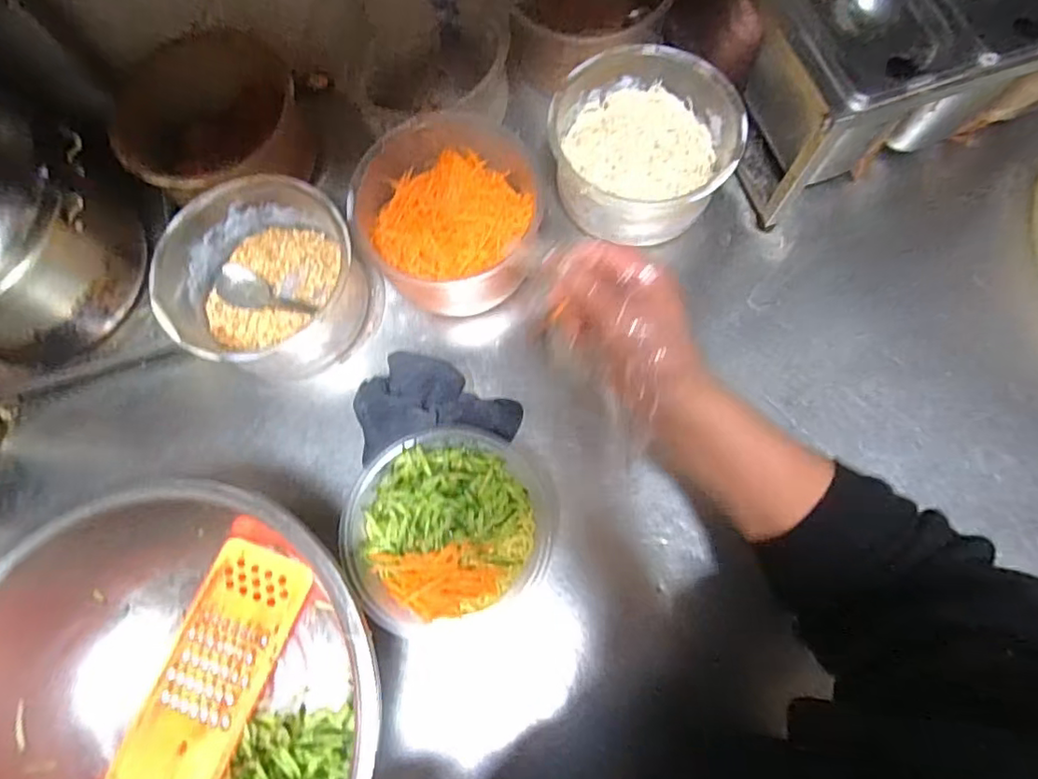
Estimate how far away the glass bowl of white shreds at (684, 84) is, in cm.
57.2
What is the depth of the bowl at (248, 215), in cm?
55.0
